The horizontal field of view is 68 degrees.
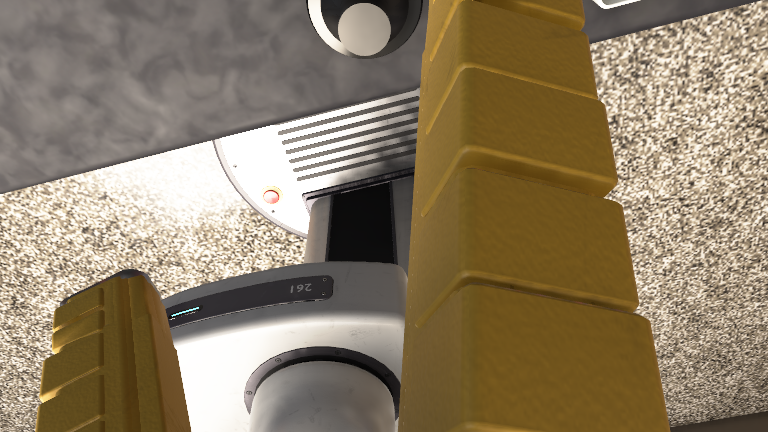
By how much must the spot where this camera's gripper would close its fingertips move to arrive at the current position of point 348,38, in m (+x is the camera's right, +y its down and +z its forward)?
(-0.023, -0.126, 0.251)

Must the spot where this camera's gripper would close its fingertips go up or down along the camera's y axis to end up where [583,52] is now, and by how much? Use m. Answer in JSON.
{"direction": "up", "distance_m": 0.023}

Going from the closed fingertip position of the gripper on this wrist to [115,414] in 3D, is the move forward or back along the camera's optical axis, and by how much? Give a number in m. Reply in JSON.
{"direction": "back", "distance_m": 0.038}

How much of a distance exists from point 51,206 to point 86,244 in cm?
13.9

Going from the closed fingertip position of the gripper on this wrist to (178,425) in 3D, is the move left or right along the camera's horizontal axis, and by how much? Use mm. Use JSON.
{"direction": "left", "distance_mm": 37}

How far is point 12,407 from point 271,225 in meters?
1.242

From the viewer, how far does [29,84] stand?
1.574 feet

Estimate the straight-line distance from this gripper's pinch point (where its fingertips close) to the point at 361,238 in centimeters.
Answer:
89.8

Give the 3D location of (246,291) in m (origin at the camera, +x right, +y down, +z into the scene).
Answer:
(-0.128, 0.070, 0.528)

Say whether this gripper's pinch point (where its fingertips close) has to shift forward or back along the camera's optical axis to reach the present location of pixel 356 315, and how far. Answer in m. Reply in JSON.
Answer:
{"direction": "forward", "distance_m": 0.350}

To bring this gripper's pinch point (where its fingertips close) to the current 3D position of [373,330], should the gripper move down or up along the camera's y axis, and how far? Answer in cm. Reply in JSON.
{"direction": "down", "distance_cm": 9.6}

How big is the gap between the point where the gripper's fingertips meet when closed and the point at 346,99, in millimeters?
371

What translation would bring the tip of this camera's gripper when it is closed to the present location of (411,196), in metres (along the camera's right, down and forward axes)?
(0.055, -0.042, 0.965)

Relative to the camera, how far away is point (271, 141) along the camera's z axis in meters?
1.131

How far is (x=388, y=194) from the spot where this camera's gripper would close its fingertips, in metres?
0.992

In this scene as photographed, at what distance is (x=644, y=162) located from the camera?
1469 mm

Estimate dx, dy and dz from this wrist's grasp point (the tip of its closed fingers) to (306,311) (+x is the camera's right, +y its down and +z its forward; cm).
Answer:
(-6.6, 7.9, 35.2)

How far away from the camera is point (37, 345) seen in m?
1.799

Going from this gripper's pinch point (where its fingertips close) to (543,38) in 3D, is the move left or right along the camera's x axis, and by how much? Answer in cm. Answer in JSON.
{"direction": "right", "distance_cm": 2.0}

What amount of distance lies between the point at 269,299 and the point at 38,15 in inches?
11.60
